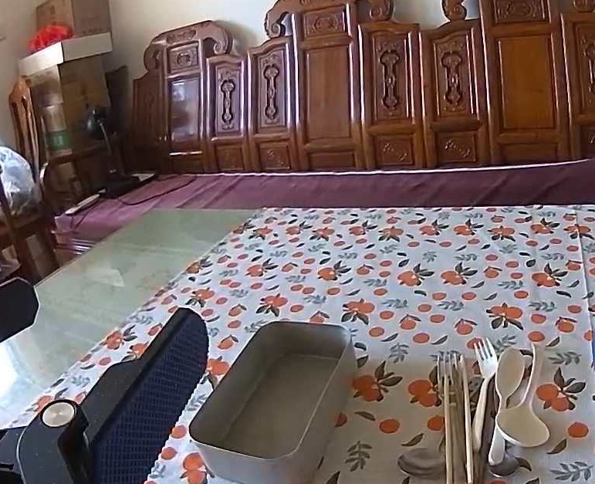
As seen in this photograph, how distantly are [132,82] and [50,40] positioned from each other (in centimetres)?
48.6

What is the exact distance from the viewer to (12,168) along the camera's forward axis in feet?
6.031

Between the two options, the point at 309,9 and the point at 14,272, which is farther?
the point at 309,9

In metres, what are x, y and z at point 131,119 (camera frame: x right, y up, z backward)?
(-0.835, 0.567, -2.189)

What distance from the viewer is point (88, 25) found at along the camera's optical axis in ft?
6.632

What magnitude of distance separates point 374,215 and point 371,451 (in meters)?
0.587

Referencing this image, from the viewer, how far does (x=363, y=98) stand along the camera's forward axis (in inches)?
62.68

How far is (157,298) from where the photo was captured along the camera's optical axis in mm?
812

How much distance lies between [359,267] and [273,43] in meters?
1.257

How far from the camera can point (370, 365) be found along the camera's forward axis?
553 millimetres

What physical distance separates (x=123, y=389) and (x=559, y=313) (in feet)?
1.895

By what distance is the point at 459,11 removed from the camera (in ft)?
4.459

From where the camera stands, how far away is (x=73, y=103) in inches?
77.37

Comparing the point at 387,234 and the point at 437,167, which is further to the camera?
the point at 437,167

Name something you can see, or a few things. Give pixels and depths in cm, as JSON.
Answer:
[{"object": "tin", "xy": [271, 404], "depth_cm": 52.5}, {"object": "utensils", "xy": [480, 415], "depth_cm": 42.4}]

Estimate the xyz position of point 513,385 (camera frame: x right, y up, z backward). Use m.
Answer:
(0.219, -0.158, -0.450)

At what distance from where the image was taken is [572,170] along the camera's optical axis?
1.203 meters

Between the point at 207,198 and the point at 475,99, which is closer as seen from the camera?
the point at 475,99
